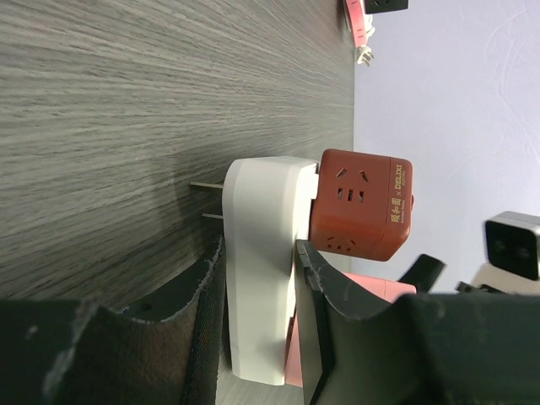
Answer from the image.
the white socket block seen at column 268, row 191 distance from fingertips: 3.2 cm
